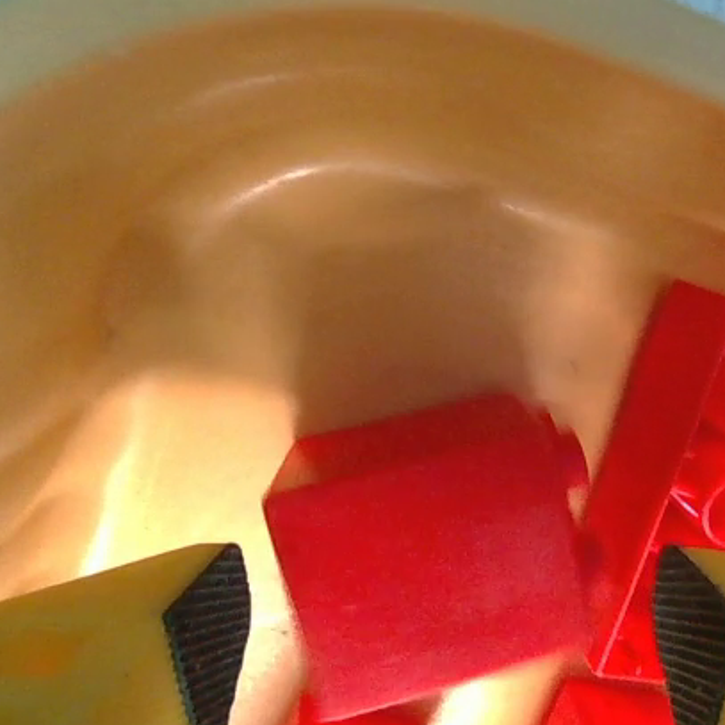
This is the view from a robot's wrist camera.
three-part TCP move to the red brick at [426, 551] - 0.3 cm left, then 0.2 cm up, then 0.4 cm forward
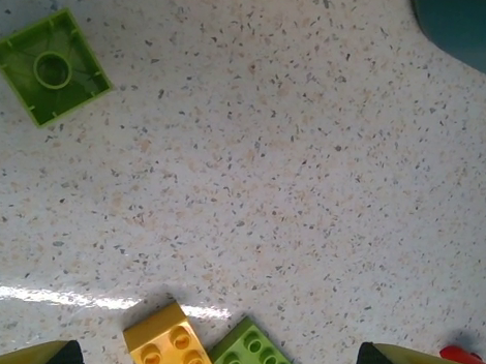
three-part TCP move to the upturned lime brick at [49, 66] - 6.3 cm left, then 5.5 cm up, then 8.6 cm forward
